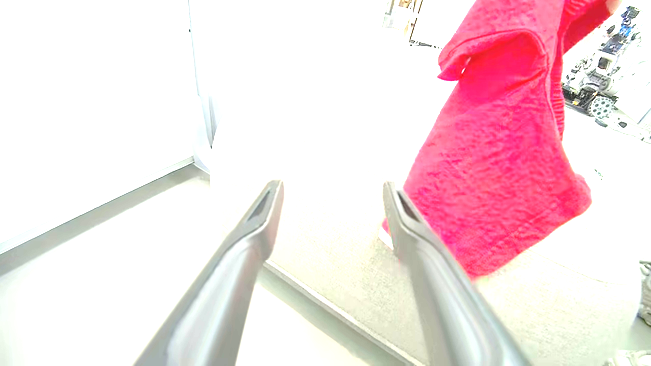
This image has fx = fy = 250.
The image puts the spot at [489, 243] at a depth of 0.214 m.
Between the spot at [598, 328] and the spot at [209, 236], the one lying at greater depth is the spot at [209, 236].
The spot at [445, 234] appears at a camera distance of 0.223 m.
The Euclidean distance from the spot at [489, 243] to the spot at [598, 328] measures 0.128 m.
